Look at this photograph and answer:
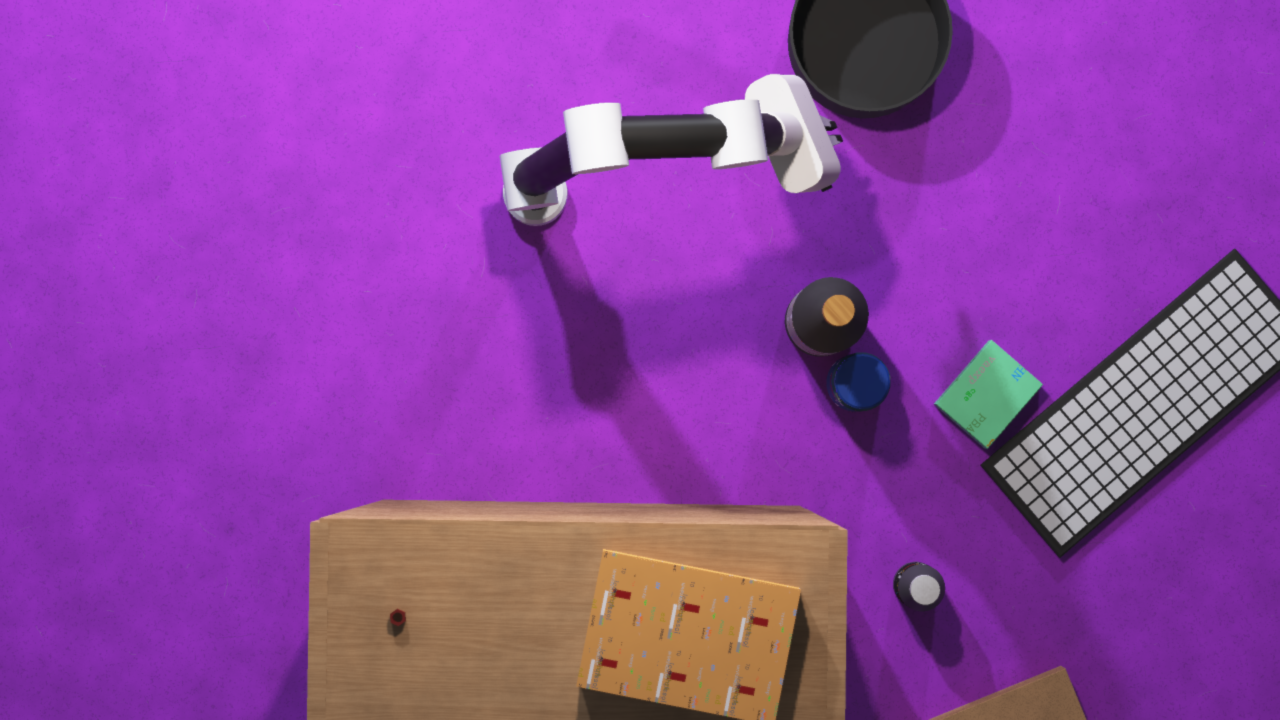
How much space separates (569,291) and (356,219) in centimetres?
24.2

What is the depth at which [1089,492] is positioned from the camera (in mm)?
3081

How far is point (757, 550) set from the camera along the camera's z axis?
97.88 inches

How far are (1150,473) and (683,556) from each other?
786 mm

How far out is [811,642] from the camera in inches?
97.81

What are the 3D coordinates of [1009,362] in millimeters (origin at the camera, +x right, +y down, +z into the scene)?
(393, 3, 3073)

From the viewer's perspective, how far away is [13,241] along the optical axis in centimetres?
310.5

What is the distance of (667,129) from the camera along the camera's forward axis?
2611mm

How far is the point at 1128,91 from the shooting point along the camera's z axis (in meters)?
3.11

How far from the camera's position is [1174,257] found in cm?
310.4

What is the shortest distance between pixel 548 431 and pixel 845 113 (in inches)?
18.31

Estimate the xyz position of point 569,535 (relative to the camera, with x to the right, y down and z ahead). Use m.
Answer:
(-0.061, 0.151, 2.487)

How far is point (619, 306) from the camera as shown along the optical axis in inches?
122.17

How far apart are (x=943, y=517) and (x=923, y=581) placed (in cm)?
13.0
